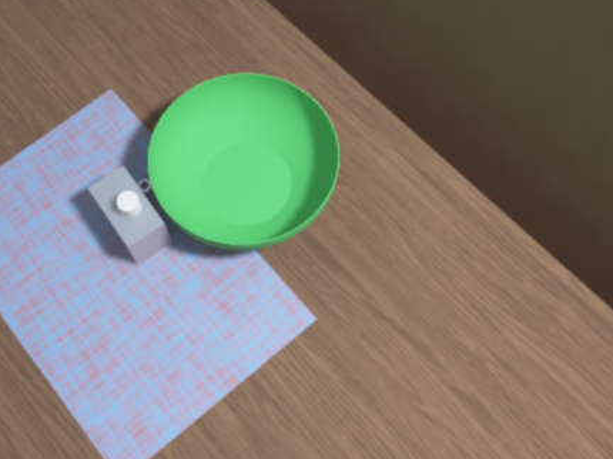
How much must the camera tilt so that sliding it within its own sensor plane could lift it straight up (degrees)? 68°.
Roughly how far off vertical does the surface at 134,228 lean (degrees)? 90°.
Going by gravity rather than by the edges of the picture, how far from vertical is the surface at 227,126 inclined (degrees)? 54°.
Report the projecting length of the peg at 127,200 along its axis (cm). 2.1 centimeters.
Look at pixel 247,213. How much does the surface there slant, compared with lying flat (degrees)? 0°.
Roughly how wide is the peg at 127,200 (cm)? 2.8 centimeters.
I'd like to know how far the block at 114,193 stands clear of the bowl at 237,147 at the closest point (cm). 1.0 centimeters.
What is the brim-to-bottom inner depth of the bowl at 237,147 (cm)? 8.6 centimeters.
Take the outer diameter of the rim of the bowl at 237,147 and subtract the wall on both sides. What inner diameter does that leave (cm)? 25.0 centimeters.
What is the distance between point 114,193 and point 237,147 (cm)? 19.8 centimeters.
